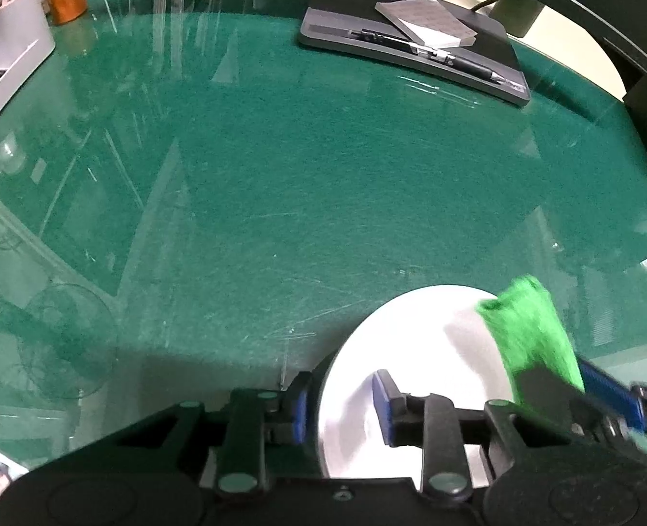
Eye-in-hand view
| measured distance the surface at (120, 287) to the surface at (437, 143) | 25 centimetres |
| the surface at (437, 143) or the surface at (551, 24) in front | The surface at (437, 143) |
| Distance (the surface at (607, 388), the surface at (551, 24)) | 82 centimetres |
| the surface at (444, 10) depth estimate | 31 centimetres |
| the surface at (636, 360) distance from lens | 22 centimetres |
